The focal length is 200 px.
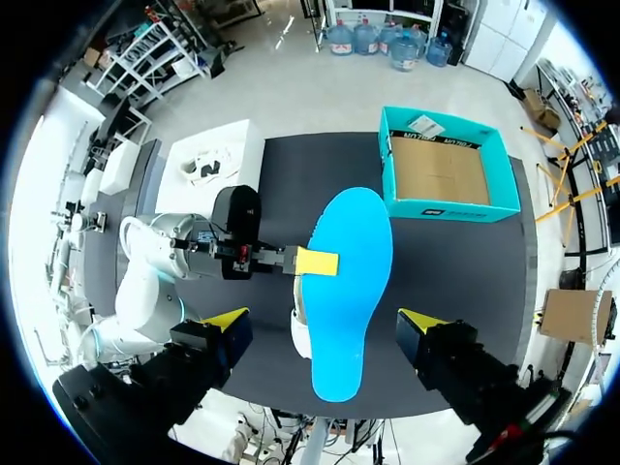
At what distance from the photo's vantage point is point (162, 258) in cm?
21.2

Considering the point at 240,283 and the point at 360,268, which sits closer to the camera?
the point at 360,268

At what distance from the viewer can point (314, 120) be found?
1.53 metres

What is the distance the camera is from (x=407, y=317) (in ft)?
0.31

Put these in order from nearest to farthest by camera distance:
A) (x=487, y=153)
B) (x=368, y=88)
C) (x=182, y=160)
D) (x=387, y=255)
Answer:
(x=387, y=255) → (x=487, y=153) → (x=182, y=160) → (x=368, y=88)

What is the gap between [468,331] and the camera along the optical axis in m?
0.06

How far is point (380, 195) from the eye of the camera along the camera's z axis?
1.916 feet

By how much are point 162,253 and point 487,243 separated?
0.81 meters

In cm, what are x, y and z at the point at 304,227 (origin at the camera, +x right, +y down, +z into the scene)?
(-6.0, -3.3, 60.2)

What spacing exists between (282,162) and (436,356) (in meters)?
0.68

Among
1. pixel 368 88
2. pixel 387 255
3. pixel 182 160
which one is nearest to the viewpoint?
pixel 387 255

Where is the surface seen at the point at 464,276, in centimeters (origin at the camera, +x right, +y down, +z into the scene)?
(43.2, 11.8, 51.4)

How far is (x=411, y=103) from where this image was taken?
1440mm

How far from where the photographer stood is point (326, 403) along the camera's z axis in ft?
1.68

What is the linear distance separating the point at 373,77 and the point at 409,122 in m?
1.64

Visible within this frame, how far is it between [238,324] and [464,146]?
2.665 feet

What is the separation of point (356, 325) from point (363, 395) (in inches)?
20.66

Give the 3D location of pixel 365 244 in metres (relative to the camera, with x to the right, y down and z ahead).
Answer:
(0.041, 0.006, 0.199)

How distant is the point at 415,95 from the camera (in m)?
1.45

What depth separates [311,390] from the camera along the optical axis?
0.53 metres

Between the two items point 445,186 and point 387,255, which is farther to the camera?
point 445,186

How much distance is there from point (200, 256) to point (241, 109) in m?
2.12
